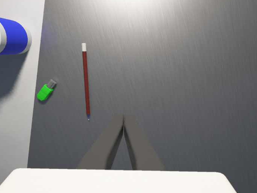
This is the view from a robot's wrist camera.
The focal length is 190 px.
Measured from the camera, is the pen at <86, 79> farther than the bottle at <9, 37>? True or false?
True.
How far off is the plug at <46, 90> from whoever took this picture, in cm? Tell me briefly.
In camera coordinates, the plug at <46, 90> has a depth of 35.6 cm.
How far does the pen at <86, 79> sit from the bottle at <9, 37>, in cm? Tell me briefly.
The bottle at <9, 37> and the pen at <86, 79> are 13.5 cm apart.
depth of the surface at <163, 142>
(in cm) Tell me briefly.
The surface at <163, 142> sits 39.4 cm from the camera.
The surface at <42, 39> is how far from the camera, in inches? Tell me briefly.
The surface at <42, 39> lies at roughly 13.5 in from the camera.
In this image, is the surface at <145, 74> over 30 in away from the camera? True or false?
False.
